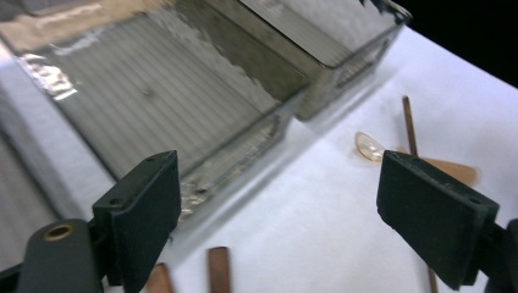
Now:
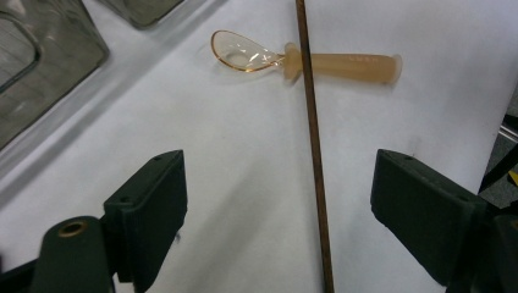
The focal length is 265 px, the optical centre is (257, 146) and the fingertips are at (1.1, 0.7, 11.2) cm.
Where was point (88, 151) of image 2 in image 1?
[273, 196]
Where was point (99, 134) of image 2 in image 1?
[281, 186]
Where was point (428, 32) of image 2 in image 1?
[495, 152]
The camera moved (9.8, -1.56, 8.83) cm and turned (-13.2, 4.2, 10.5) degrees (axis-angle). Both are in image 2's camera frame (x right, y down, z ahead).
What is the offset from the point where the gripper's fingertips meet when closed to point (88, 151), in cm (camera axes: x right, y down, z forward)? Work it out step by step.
Match in image 1: (273, 196)
Lens distortion: small
Without the rotation = (273, 196) rotated by (13.2, -4.2, -10.5) degrees = (257, 133)
Shift in x = 257 - 88 = 169 px
Pixels from centre = 257 - 257 = 0 px
Depth = (focal length × move right - pixels from centre × move ahead) / shift = (265 × 9.8 - 0 × 8.83) / 169 = (2597 - 0) / 169 = 2597 / 169 = 15.4 cm
Right of the camera = (x - centre x) × depth / focal length = (88 - 257) × 15.4 / 265 = -9.8 cm
Down from the camera = (y - centre y) × depth / focal length = (151 - 146) × 15.4 / 265 = 0.3 cm
Offset = (right, down, depth) - fingertips = (-9.8, 0.3, 15.4) - (1.1, 0.7, 11.2) = (-10.9, -0.4, 4.2) cm
Is that point where the fingertips would close? no
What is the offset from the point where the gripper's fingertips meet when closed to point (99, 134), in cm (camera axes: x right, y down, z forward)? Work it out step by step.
Match in image 1: (281, 186)
Lens distortion: small
Without the rotation = (281, 186) rotated by (13.2, -4.2, -10.5) degrees = (263, 122)
Shift in x = 263 - 99 = 164 px
Pixels from centre = 263 - 257 = 6 px
Depth = (focal length × move right - pixels from centre × move ahead) / shift = (265 × 9.8 - 6 × 8.83) / 164 = (2597 - 52.98) / 164 = 2544.02 / 164 = 15.5 cm
Right of the camera = (x - centre x) × depth / focal length = (99 - 257) × 15.5 / 265 = -9.2 cm
Down from the camera = (y - centre y) × depth / focal length = (134 - 146) × 15.5 / 265 = -0.7 cm
Offset = (right, down, depth) - fingertips = (-9.2, -0.7, 15.5) - (1.1, 0.7, 11.2) = (-10.3, -1.4, 4.3) cm
Is that point where the fingertips would close? no
